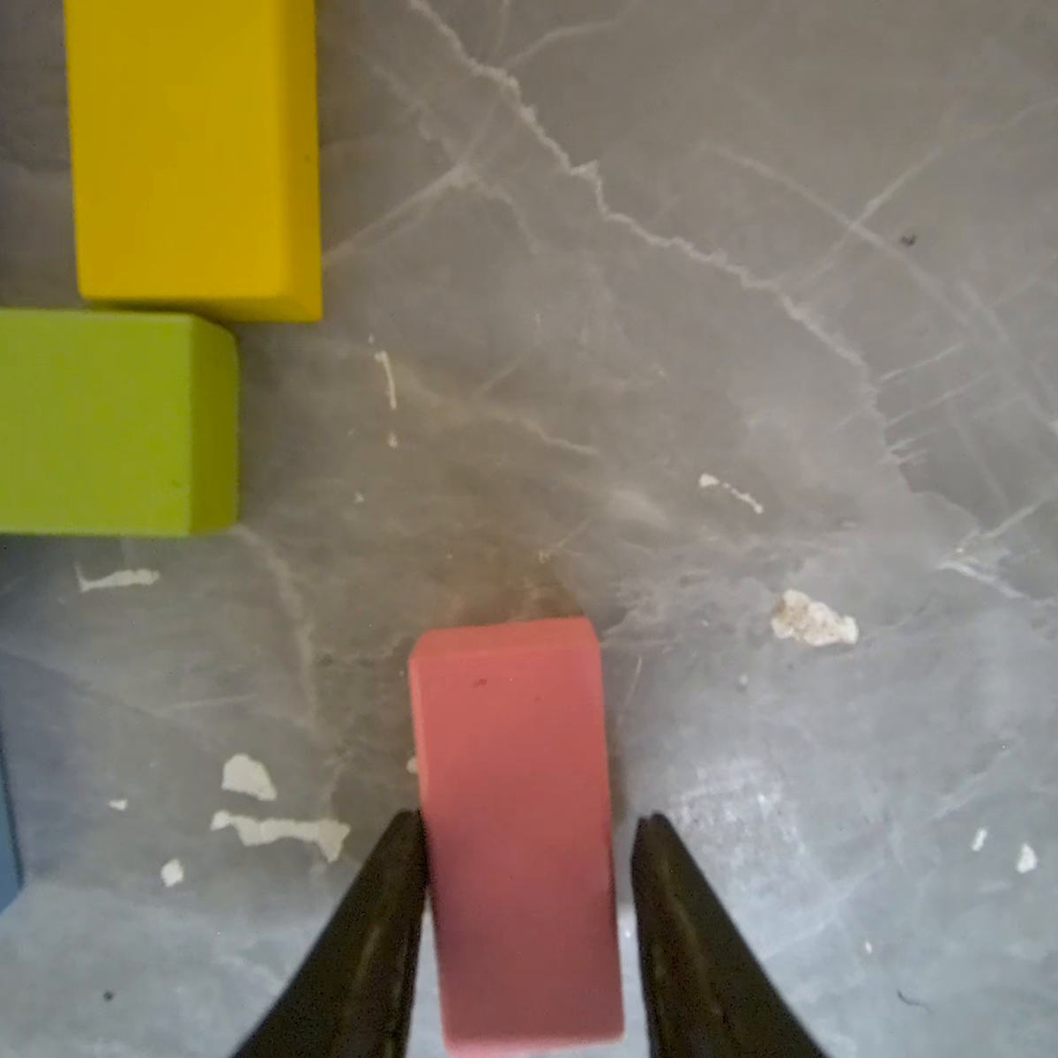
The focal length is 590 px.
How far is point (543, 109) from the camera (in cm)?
9.4
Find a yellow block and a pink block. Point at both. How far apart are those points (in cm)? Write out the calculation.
Yellow block: pixel (189, 75), depth: about 8.0 cm
Pink block: pixel (507, 685), depth: about 8.5 cm
Offset across the image: about 9.0 cm
Depth offset = 8.5 - 8.0 = 0.5 cm
Total distance = sqrt(offset across the image^2 + depth offset^2) = sqrt(9.0^2 + 0.5^2) = 9.0 cm
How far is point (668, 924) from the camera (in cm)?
7.6
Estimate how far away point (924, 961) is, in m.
0.11
